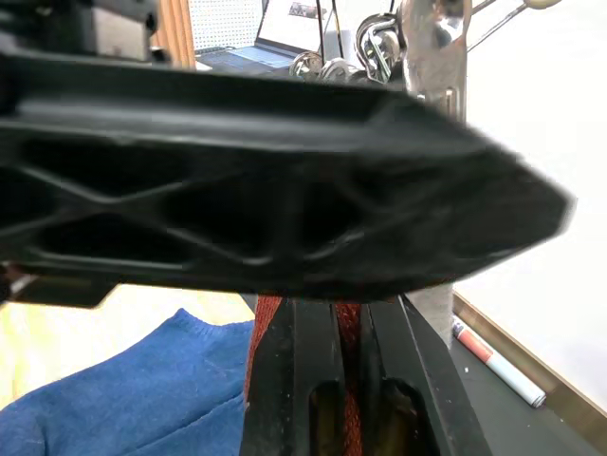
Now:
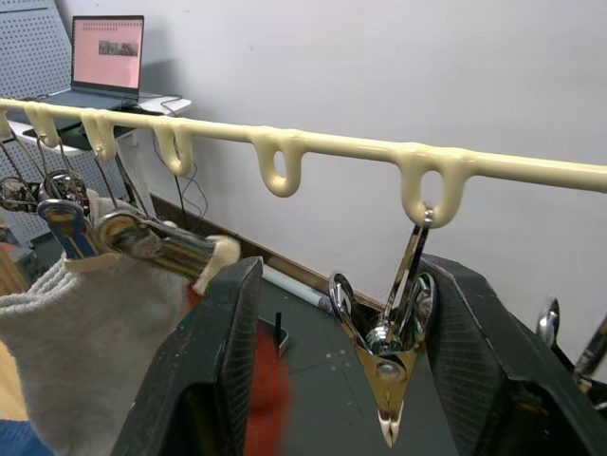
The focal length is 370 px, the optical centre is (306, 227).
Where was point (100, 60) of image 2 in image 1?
[287, 20]
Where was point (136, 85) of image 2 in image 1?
[315, 49]
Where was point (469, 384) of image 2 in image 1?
on the gripper
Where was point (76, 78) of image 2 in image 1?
[261, 35]
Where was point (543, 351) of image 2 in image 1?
on the gripper
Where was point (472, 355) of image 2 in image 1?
on the gripper
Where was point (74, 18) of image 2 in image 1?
out of view
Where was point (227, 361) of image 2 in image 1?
on the gripper
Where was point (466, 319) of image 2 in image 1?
on the gripper
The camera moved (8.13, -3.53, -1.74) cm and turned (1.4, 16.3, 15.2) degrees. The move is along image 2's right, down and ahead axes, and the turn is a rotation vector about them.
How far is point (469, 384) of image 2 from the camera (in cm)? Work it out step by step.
Same point in image 1: it moves with the camera, so can't triangulate
Estimated depth ≈ 6.8 cm
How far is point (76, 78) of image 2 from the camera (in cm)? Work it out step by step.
Same point in image 1: (261, 35)
Lens distortion: too large to triangulate
Estimated depth ≈ 110.4 cm
